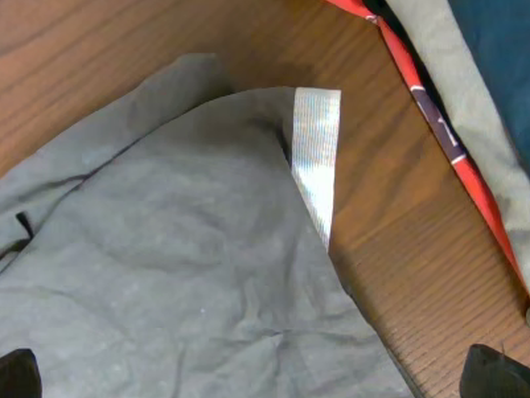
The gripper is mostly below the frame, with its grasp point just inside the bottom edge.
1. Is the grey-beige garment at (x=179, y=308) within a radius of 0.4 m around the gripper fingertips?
Yes
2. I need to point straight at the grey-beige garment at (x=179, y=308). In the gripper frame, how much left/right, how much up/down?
Left 0.043 m, down 0.087 m
